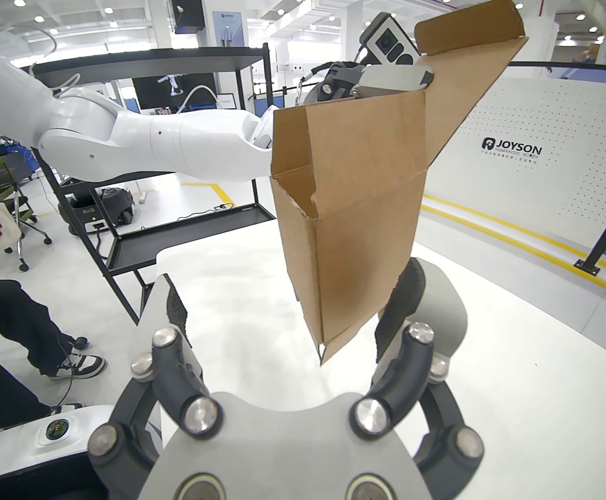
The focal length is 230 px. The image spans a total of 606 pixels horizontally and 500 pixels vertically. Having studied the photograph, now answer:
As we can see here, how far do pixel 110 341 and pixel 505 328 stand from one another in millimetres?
1509

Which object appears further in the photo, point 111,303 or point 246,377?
point 111,303

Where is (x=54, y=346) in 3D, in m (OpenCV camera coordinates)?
(-0.964, 0.384, 0.886)

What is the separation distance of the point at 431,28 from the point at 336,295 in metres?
0.180

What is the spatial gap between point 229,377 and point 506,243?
241.5 cm

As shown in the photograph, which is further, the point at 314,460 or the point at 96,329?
the point at 96,329

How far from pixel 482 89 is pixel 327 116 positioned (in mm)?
86

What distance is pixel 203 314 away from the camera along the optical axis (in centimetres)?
39.8

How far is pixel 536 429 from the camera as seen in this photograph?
0.766 ft

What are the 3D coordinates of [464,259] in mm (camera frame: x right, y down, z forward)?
(1315, 72, 1733)

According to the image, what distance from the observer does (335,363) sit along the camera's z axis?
32.1 centimetres

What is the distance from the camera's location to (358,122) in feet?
0.325

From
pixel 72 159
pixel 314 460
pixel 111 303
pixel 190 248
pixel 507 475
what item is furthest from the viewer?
pixel 111 303

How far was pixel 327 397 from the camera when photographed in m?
0.286

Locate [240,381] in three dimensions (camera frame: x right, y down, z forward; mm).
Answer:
(-71, 173, 306)

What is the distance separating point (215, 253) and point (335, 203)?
483 millimetres

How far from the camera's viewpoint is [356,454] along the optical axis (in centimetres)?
5.0

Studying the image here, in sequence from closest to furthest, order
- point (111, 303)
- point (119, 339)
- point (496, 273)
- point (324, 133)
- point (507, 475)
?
point (324, 133), point (507, 475), point (119, 339), point (111, 303), point (496, 273)

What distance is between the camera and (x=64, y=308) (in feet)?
4.311

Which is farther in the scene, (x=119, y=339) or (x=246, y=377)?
(x=119, y=339)

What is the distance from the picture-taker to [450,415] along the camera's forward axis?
0.069m

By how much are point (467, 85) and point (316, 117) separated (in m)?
0.093

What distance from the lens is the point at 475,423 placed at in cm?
24.9
